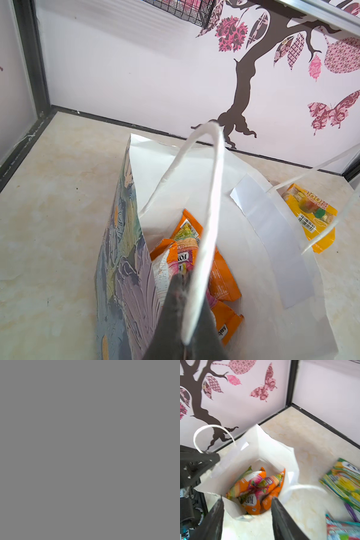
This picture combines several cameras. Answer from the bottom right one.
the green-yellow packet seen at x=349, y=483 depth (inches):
17.4
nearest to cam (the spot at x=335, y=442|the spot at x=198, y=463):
spot at x=198, y=463
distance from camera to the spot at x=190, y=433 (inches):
17.2
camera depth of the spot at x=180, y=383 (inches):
11.8
